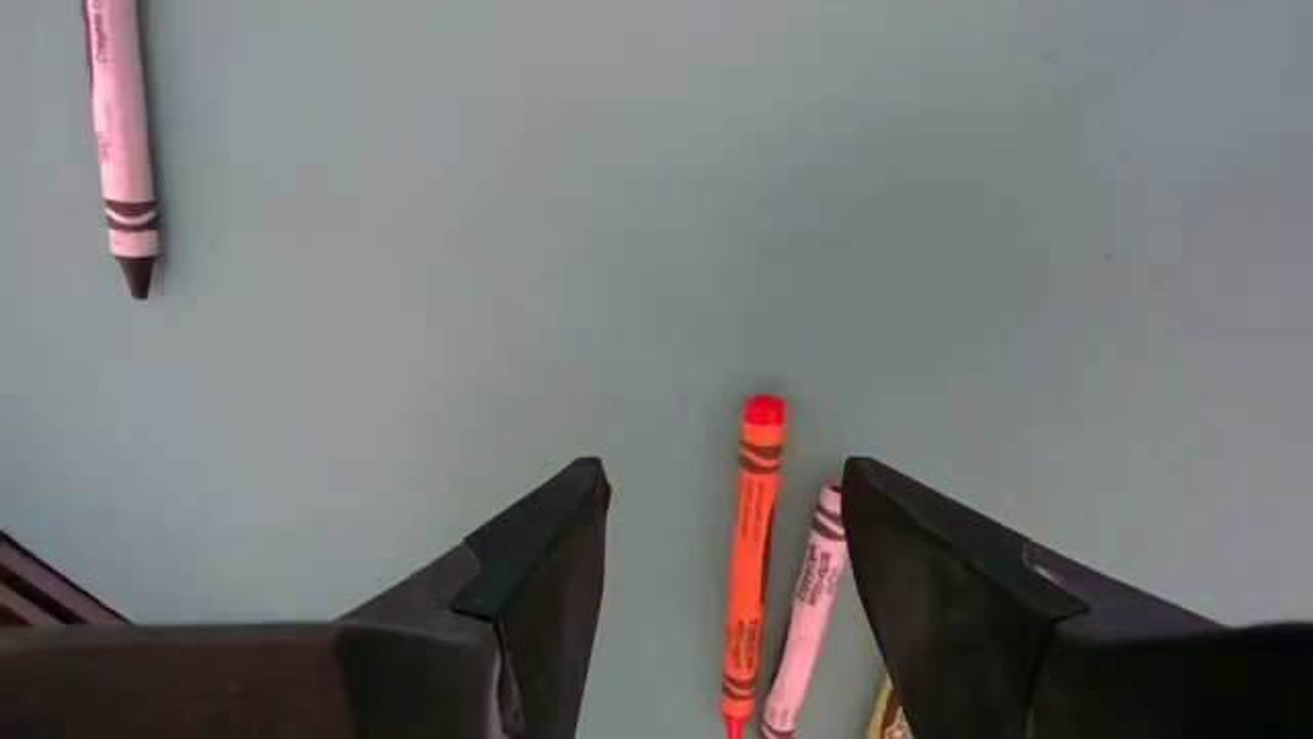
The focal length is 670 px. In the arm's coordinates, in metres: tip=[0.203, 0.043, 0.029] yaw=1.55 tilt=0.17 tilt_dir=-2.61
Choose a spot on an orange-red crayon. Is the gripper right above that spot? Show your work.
Orange-red crayon: pixel (753, 555)
Spot straight below the gripper: (725, 425)
Offset right in the picture ≈ 0.007 m
Offset up in the picture ≈ -0.028 m
Picture right, in the arm's axes = (cos(yaw), sin(yaw)) = (cos(1.55), sin(1.55)) = (0.021, 1.000)
Picture up, in the arm's axes = (-sin(yaw), cos(yaw)) = (-1.000, 0.021)
Move = offset right × picture right + offset up × picture up = 0.007 × (0.021, 1.000) + (-0.028) × (-1.000, 0.021) = (0.028, 0.006) m
Goal = tip + move = (0.203, 0.043) + (0.028, 0.006) = (0.231, 0.049) m
Length of the move = √(0.028² + 0.006²) = 0.029 m
Lined up (within 0.02 m)? 0.029 ≥ 0.02, so no
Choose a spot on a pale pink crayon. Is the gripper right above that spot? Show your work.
Pale pink crayon: pixel (805, 604)
Spot straight below the gripper: (725, 425)
Offset right in the picture ≈ 0.019 m
Offset up in the picture ≈ -0.042 m
Picture right, in the arm's axes = (cos(yaw), sin(yaw)) = (cos(1.55), sin(1.55)) = (0.021, 1.000)
Picture up, in the arm's axes = (-sin(yaw), cos(yaw)) = (-1.000, 0.021)
Move = offset right × picture right + offset up × picture up = 0.019 × (0.021, 1.000) + (-0.042) × (-1.000, 0.021) = (0.042, 0.018) m
Goal = tip + move = (0.203, 0.043) + (0.042, 0.018) = (0.245, 0.061) m
Length of the move = √(0.042² + 0.018²) = 0.046 m
Lined up (within 0.02 m)? 0.046 ≥ 0.02, so no
